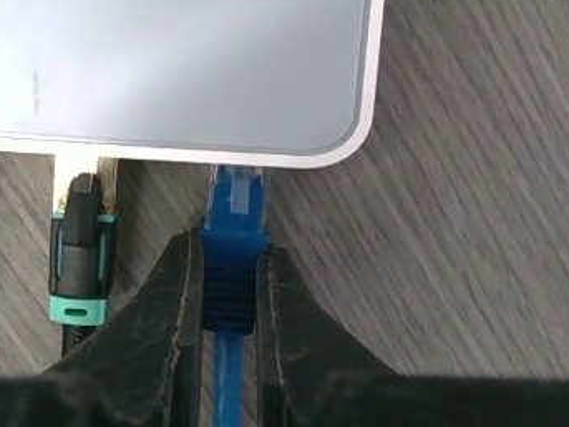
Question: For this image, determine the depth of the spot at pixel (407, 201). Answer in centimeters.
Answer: 15.6 centimeters

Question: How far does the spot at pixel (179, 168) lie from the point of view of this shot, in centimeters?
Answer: 14.9 centimeters

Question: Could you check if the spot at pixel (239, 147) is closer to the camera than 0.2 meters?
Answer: yep

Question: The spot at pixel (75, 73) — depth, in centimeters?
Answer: 12.0 centimeters

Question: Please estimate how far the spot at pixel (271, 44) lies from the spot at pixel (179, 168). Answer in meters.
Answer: 0.038 meters

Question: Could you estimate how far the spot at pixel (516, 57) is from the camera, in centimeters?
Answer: 15.2 centimeters

